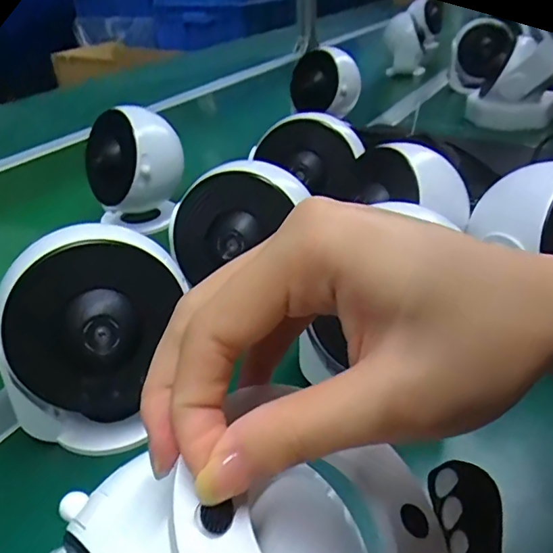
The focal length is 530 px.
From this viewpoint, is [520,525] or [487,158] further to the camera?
[487,158]

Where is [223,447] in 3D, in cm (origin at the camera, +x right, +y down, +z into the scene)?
(-1.2, 4.0, 12.4)

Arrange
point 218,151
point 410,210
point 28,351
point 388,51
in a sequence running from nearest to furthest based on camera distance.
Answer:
point 28,351
point 410,210
point 388,51
point 218,151

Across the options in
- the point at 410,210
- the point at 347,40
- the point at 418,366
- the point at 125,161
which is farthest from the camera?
the point at 347,40

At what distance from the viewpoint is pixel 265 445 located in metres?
0.122

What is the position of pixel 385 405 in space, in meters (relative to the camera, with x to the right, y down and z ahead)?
(0.023, 0.027, 0.112)

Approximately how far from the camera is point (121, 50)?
1.680 meters

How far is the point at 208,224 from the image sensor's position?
367 millimetres

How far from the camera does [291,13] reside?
5.024ft

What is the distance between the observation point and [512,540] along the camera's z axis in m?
0.341

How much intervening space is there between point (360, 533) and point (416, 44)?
1091 mm

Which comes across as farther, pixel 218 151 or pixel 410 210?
pixel 218 151

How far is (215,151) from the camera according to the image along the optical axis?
1502 millimetres

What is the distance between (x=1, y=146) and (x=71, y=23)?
138.8 cm

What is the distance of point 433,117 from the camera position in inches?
32.80

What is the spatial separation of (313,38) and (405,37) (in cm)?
33.0

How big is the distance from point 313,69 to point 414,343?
2.449ft

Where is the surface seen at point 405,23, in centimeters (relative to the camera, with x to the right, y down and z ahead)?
(26.6, -52.0, 109.4)

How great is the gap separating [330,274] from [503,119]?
0.847 metres

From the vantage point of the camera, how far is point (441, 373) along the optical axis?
113 millimetres

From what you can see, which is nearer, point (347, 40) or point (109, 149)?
point (109, 149)

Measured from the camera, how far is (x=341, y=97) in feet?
2.554

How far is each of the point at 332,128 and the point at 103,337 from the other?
27.6 centimetres
